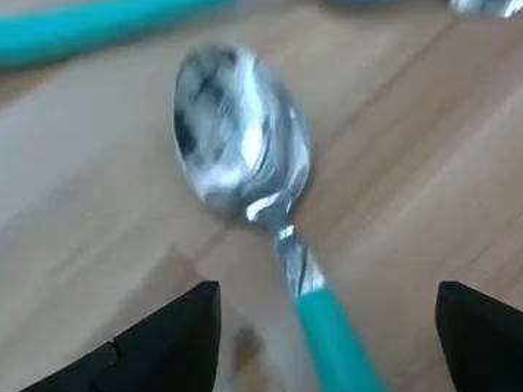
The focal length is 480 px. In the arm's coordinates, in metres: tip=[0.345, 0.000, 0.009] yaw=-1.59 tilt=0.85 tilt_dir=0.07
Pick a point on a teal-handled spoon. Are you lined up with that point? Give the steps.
Teal-handled spoon: pixel (280, 231)
Going straight down, the gripper lands at: (330, 316)
Gap right in the picture ≈ -0.013 m
Gap up in the picture ≈ 0.027 m
Picture right, in the arm's axes = (cos(yaw), sin(yaw)) = (cos(-1.59), sin(-1.59)) = (-0.019, -1.000)
Picture up, in the arm's axes = (-sin(yaw), cos(yaw)) = (1.000, -0.019)
Move = gap right · picture right + gap up · picture up = -0.013 · (-0.019, -1.000) + 0.027 · (1.000, -0.019) = (0.027, 0.012) m
Goal = tip + move = (0.345, 0.000) + (0.027, 0.012) = (0.372, 0.012) m
Length of the move = √(0.027² + 0.012²) = 0.030 m
Lined up (within 0.02 m)? 0.030 ≥ 0.02, so no
